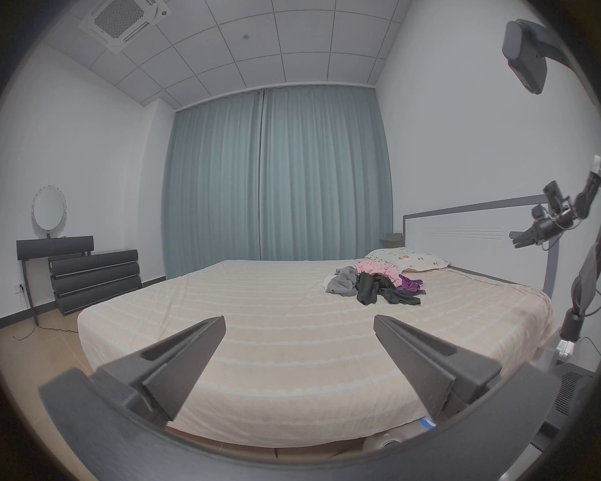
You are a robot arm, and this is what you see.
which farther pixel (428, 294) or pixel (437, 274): Pixel (437, 274).
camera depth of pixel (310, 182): 1.91 m.
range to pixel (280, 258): 1.97 m.
